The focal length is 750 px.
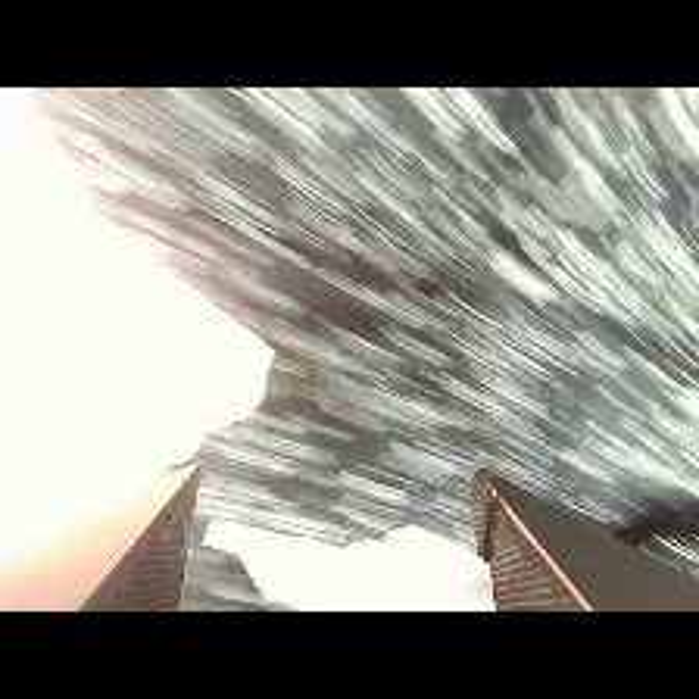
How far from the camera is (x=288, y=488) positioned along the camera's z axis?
34.2 cm

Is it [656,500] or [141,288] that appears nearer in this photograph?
[141,288]

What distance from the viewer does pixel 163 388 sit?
0.30m

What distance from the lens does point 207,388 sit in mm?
311

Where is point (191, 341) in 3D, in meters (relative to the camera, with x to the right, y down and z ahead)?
(-0.054, -0.008, 0.302)

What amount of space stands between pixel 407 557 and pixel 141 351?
0.583 ft

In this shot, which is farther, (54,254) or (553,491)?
(553,491)

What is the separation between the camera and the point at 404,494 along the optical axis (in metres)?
0.37

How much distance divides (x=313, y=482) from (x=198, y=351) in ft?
0.28

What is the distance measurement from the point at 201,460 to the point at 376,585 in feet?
0.41

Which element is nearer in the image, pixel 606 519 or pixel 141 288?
pixel 141 288

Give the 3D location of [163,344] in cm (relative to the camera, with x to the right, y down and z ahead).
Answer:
(-6.5, -0.7, 29.8)

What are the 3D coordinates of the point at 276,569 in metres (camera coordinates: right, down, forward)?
(-0.024, 0.098, 0.354)

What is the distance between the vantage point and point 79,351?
28.9cm

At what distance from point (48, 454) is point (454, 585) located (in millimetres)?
225

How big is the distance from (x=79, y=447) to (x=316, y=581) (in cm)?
13.6

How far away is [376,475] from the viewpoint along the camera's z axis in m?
0.36

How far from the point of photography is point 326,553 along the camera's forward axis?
36.3cm

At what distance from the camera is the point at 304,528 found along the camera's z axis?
353 millimetres

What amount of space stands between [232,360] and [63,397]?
0.07 m

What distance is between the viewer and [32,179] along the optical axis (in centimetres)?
26.2
